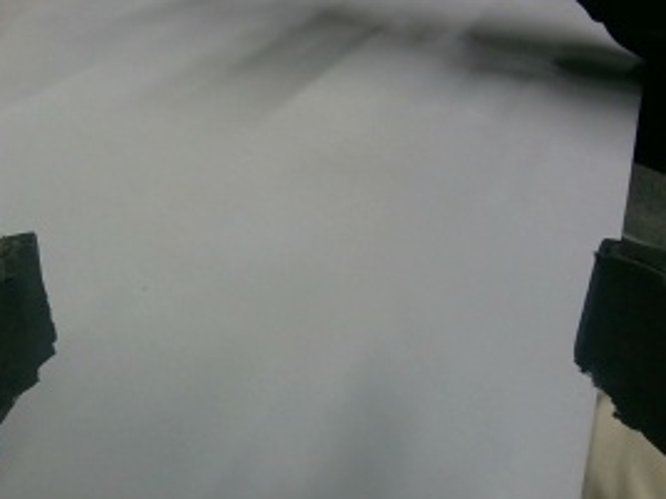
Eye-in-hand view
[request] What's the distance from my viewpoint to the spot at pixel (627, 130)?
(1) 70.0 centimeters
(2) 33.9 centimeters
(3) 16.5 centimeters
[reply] (2)
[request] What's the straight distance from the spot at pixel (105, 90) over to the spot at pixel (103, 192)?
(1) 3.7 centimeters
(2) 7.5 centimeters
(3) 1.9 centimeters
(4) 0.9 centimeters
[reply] (2)
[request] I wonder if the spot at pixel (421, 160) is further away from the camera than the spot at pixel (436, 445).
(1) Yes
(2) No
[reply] (1)
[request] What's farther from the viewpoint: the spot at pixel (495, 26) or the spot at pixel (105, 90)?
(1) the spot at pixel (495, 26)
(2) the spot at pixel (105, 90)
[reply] (1)
